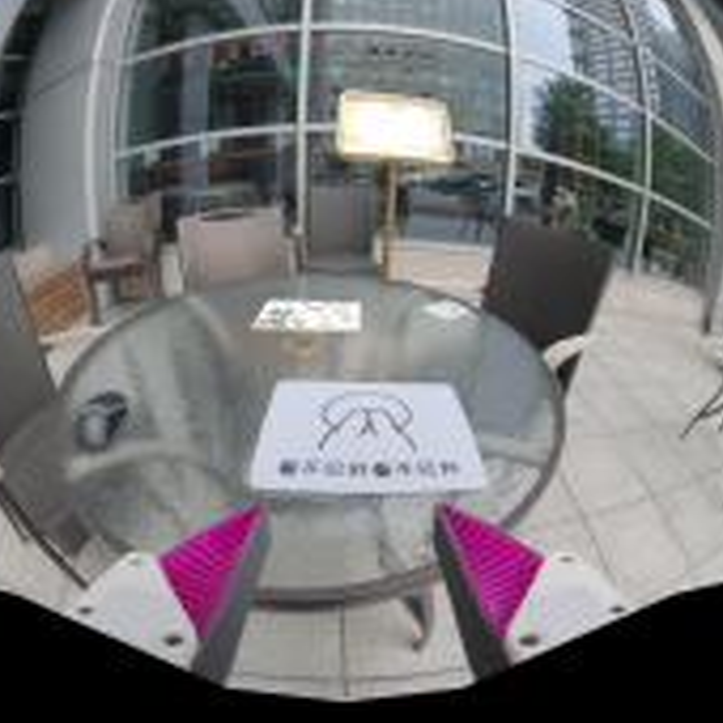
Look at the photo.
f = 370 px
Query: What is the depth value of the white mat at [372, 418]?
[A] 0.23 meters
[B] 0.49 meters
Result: B
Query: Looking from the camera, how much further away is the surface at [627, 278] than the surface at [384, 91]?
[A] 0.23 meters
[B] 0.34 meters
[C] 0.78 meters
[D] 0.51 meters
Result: C
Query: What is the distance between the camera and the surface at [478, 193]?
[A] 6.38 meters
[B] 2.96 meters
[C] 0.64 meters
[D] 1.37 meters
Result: B
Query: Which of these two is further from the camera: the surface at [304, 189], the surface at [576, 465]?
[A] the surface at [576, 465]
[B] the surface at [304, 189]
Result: B
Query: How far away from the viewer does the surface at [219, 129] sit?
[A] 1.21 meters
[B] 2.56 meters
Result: B
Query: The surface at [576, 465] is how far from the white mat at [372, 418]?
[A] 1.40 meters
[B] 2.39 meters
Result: A
